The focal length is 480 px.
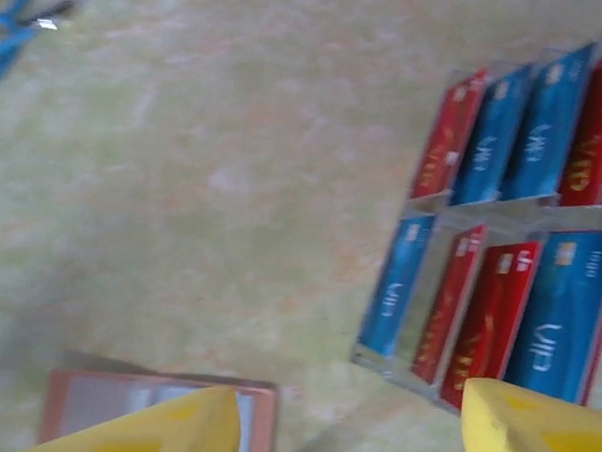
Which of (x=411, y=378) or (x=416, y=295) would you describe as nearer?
(x=411, y=378)

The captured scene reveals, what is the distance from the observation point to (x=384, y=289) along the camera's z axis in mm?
302

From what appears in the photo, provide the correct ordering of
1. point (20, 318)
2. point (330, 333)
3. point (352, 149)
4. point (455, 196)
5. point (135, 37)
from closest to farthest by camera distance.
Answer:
1. point (455, 196)
2. point (330, 333)
3. point (352, 149)
4. point (20, 318)
5. point (135, 37)

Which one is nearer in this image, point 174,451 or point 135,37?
point 174,451

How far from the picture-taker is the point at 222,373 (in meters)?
0.335

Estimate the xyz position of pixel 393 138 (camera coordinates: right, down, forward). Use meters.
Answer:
(0.067, -0.063, 0.343)

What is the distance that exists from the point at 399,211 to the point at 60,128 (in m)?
0.292

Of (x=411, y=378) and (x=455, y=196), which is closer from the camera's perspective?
(x=411, y=378)

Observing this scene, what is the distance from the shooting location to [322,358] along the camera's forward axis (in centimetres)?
32.0

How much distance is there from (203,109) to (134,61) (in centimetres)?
8.4

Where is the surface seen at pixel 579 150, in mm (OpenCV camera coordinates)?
(138, -38, 228)

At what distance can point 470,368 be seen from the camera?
0.228 m

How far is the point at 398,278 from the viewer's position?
0.291 m

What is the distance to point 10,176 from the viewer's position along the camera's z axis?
1.373 ft

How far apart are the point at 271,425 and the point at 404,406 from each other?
0.286ft

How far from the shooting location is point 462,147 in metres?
0.279

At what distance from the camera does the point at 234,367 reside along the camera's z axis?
13.13 inches

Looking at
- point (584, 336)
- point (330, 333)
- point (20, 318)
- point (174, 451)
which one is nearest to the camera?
point (174, 451)

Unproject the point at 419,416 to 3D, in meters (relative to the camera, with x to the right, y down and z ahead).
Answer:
(0.074, 0.119, 0.296)

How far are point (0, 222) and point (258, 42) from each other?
255 millimetres

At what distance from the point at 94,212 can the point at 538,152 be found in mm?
322

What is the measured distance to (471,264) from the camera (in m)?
0.243

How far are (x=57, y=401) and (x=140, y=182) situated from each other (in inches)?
6.66
